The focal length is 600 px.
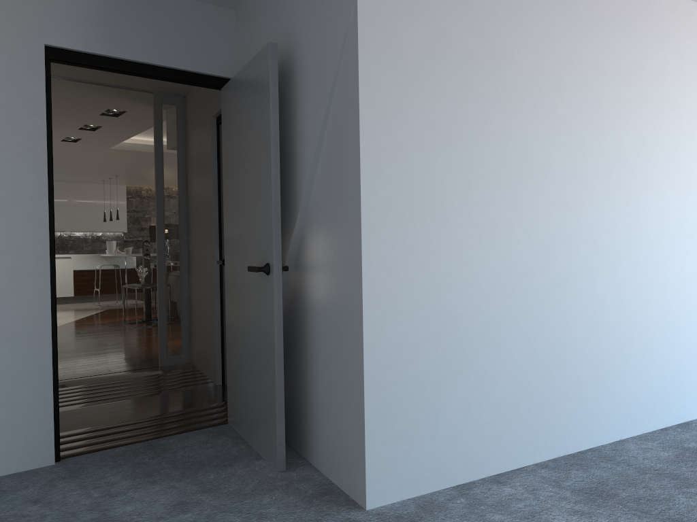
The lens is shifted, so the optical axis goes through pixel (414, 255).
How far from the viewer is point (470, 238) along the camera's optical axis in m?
2.69

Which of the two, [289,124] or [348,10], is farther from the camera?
[289,124]

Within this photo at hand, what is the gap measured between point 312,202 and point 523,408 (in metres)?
1.41

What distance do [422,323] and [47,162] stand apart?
204 centimetres

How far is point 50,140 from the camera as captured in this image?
9.84ft

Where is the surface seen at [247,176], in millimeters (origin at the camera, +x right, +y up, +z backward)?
(-881, 416, -3160)

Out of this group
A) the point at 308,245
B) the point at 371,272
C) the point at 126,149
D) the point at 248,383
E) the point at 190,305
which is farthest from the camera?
the point at 126,149

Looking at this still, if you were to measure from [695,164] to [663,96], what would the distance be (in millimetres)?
480

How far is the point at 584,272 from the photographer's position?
3.08 m

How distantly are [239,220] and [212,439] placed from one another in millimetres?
1234

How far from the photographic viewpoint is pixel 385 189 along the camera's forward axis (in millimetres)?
2455

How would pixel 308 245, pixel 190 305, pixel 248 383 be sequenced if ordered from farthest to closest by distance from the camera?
1. pixel 190 305
2. pixel 248 383
3. pixel 308 245

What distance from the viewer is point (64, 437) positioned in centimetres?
342

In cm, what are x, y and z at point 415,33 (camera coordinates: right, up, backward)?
(1, 94, -253)

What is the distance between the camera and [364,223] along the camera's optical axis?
7.89 feet

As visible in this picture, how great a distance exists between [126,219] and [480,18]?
12.7 meters

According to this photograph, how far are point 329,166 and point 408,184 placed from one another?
1.32 ft

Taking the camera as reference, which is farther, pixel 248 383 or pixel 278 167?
pixel 248 383

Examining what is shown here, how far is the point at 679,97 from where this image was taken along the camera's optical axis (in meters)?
3.50

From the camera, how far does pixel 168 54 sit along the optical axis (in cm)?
335

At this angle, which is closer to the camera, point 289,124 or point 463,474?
point 463,474

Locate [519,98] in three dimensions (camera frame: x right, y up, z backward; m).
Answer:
(0.50, 0.75, -2.84)

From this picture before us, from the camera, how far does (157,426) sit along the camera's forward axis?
11.8 ft
